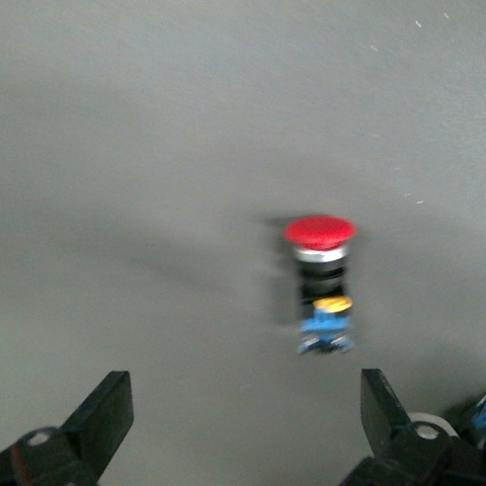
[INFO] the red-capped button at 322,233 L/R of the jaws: Right
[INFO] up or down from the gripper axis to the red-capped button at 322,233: Up
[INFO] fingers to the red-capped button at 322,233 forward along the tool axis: 62 millimeters
